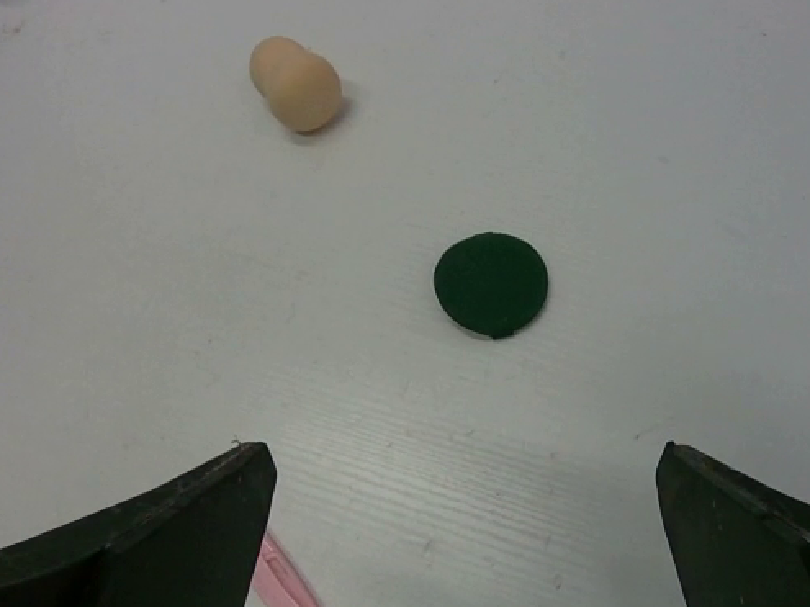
Sweeping your gaze from the left side of the picture, which of the dark-green round compact or the beige rounded sponge would you notice earlier? -> the beige rounded sponge
Is it accurate to tell a viewer of this photo that the dark-green round compact sits on the left side of the beige rounded sponge? -> no
